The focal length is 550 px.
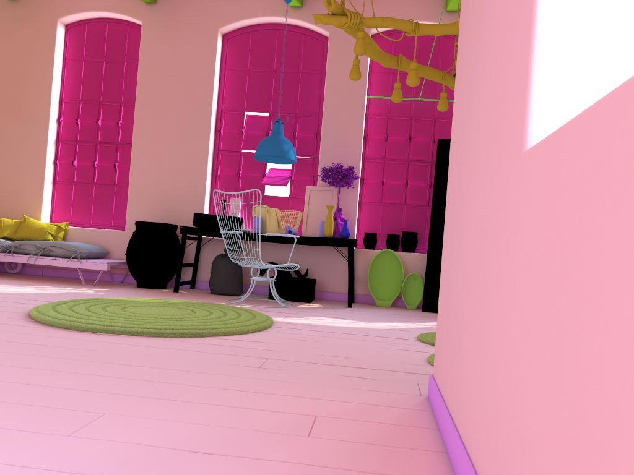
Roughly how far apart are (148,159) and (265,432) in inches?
244

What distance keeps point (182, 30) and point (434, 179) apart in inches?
156

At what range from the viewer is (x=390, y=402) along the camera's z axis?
2.47 metres

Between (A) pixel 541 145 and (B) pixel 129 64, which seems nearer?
(A) pixel 541 145

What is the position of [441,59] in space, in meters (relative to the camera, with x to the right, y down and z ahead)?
(1.66, -2.46, 7.30)

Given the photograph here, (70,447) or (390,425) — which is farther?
(390,425)

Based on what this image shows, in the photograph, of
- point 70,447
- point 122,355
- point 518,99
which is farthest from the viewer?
point 122,355

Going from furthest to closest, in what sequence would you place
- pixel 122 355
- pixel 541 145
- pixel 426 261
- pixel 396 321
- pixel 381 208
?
pixel 381 208 > pixel 426 261 > pixel 396 321 > pixel 122 355 > pixel 541 145

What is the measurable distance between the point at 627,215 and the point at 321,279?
6.55m

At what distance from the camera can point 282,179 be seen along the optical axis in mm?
7412

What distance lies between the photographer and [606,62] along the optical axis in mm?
1205

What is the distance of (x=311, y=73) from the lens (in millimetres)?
7482

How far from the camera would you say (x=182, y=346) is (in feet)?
11.2

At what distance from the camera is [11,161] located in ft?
25.3

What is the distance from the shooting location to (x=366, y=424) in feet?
7.01

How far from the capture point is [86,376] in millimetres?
2523

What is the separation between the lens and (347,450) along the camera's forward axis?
184 centimetres

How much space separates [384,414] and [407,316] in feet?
12.4

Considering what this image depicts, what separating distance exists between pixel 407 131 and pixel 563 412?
22.2ft

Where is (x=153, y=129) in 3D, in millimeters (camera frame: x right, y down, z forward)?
(-2225, -1560, 7487)

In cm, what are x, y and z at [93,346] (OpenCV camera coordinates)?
(-131, 60, 321)

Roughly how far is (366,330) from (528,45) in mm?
3651

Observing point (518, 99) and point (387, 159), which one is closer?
point (518, 99)
